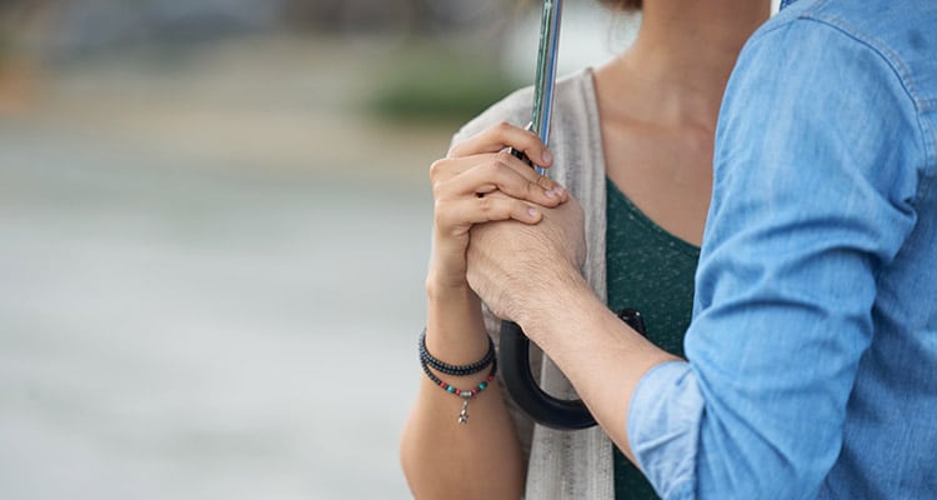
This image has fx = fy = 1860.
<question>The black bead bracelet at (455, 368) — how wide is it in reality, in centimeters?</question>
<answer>I'd put it at 6.1 cm.</answer>
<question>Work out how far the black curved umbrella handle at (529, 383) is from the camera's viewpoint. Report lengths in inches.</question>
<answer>Close to 61.7 in.</answer>
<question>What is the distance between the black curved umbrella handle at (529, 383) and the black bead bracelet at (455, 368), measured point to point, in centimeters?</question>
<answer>The distance is about 8.8 cm.</answer>
